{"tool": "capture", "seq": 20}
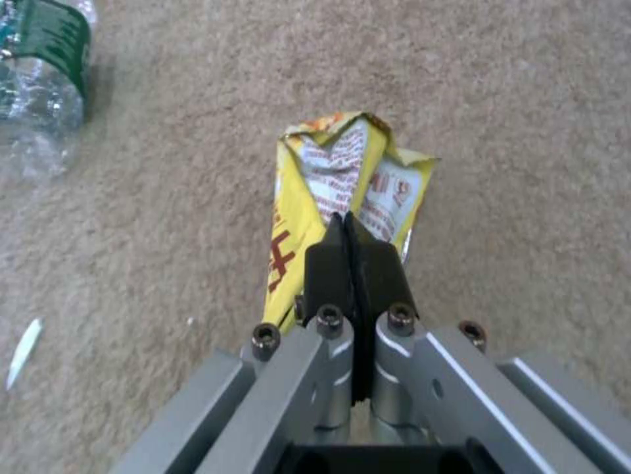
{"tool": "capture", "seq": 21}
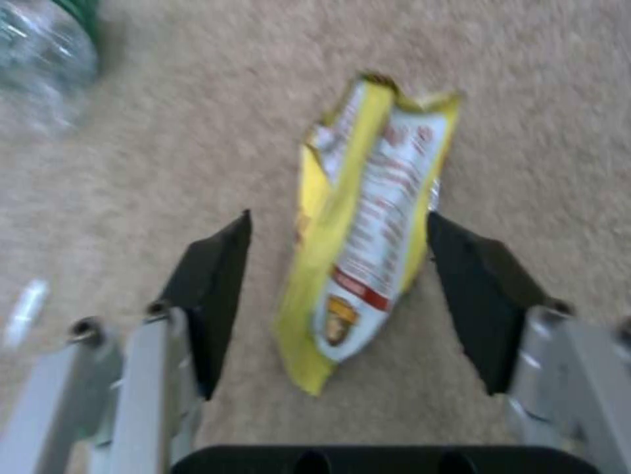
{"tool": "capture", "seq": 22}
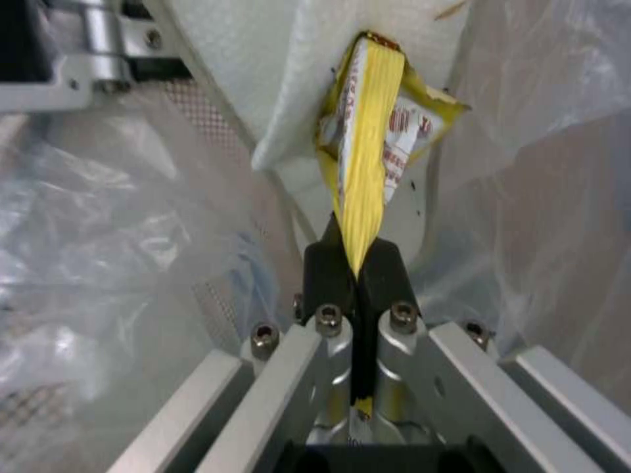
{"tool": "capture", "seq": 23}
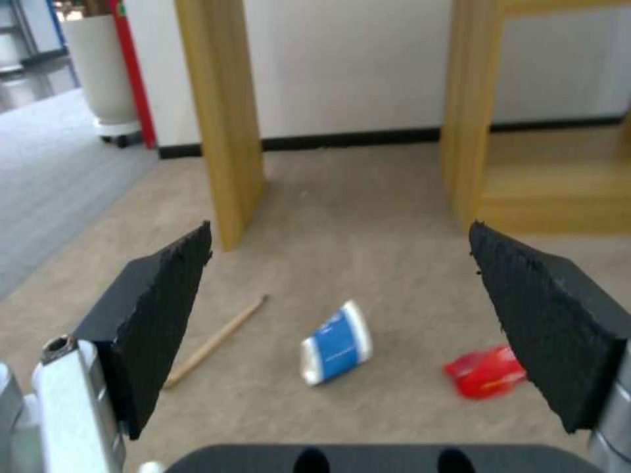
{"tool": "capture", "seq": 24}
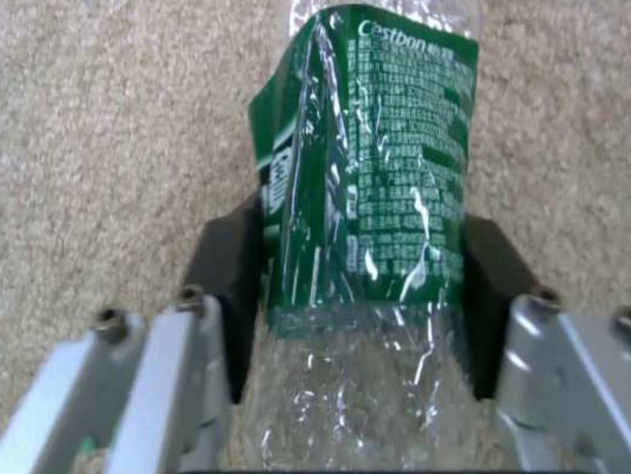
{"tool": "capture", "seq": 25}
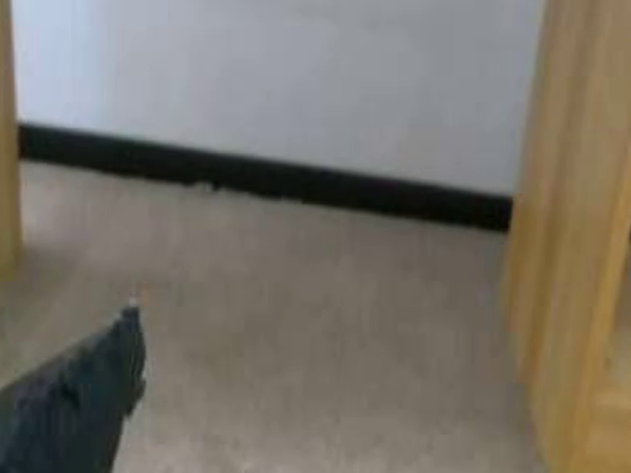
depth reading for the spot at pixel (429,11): 125.0 cm
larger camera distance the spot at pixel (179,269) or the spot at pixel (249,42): the spot at pixel (249,42)
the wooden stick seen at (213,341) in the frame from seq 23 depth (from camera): 65.1 cm
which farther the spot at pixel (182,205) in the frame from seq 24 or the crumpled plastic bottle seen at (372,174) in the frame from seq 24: the spot at pixel (182,205) in the frame from seq 24
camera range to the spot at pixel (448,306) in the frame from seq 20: 14.7 cm
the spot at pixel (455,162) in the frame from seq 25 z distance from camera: 129.7 cm
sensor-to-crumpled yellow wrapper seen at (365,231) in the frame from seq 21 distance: 12.6 cm
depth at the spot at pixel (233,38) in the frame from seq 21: 21.3 cm
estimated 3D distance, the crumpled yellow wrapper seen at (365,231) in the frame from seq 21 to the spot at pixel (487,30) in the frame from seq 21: 12.5 cm
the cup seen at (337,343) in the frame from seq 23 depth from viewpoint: 57.1 cm
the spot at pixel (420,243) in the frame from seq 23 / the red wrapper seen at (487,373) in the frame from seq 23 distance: 36.1 cm
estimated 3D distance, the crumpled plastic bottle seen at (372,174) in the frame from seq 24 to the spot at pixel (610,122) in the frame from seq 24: 10.3 cm
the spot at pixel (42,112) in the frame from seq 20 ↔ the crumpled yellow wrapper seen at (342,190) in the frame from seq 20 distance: 20.7 cm
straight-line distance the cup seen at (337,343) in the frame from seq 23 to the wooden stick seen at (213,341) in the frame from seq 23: 26.1 cm
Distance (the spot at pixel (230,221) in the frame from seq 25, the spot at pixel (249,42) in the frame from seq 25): 22.1 cm
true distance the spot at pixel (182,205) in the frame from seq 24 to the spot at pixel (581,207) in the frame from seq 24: 14.6 cm
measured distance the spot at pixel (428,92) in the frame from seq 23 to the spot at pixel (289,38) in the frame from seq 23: 59.1 cm
